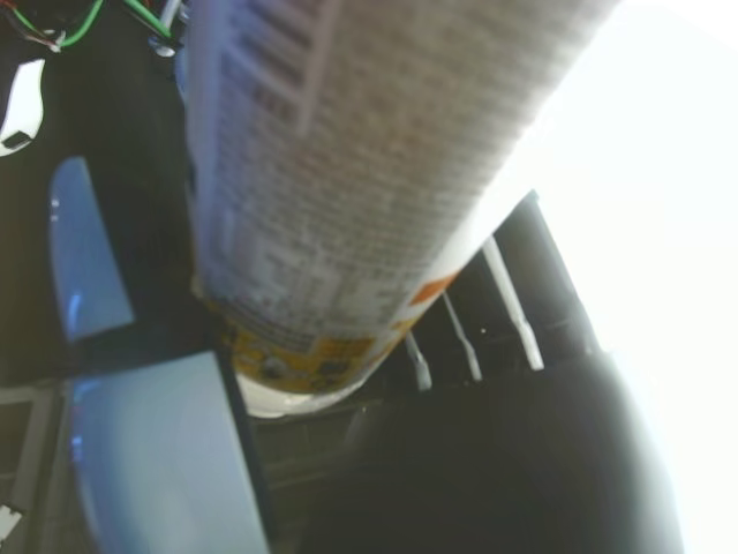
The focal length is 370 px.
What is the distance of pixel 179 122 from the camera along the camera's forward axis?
0.49 meters
